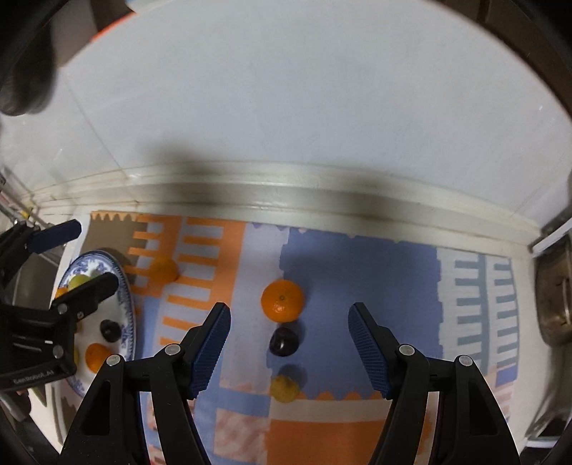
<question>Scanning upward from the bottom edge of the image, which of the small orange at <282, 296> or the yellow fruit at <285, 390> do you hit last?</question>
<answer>the small orange</answer>
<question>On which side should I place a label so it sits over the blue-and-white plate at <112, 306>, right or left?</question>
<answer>left</answer>
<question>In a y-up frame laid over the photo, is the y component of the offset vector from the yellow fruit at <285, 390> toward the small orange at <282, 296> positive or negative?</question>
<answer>positive</answer>
